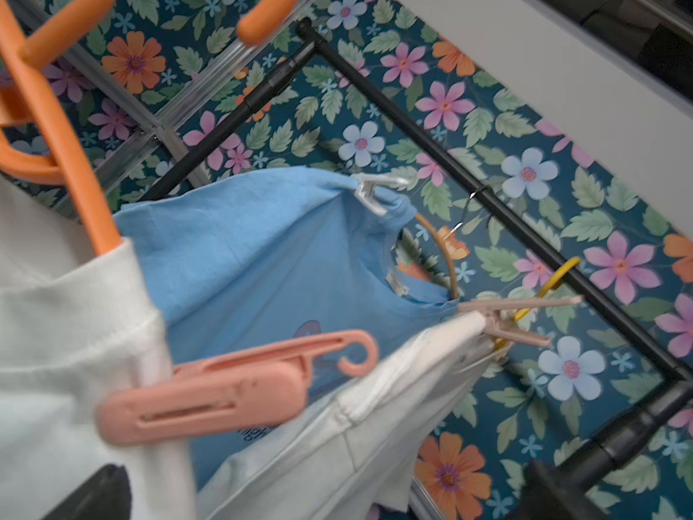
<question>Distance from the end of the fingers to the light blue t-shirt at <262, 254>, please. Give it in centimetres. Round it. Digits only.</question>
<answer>26</answer>
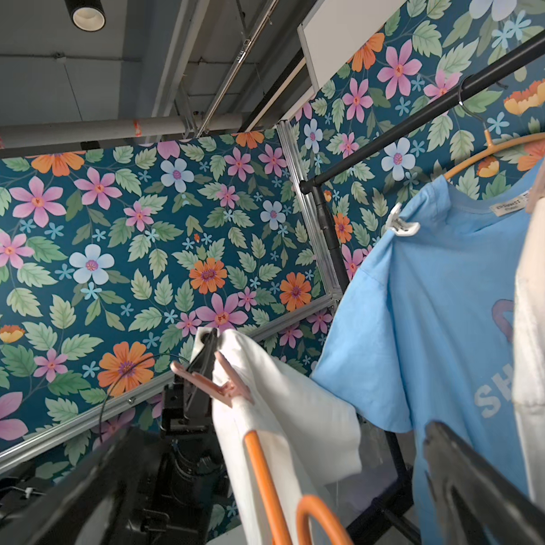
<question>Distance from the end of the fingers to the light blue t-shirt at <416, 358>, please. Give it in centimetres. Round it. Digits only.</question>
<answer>29</answer>
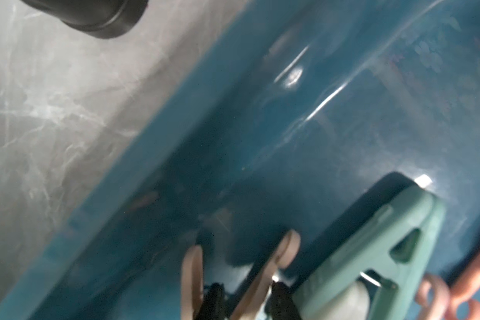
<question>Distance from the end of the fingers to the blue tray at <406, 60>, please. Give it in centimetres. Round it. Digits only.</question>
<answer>9</answer>
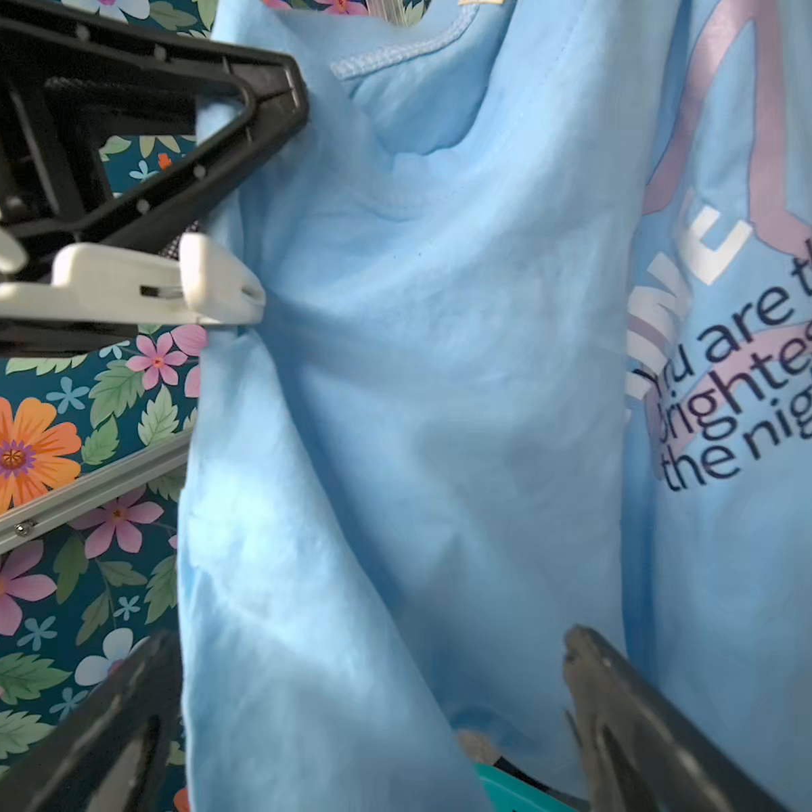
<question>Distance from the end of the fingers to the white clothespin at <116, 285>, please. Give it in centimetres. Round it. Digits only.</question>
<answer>9</answer>
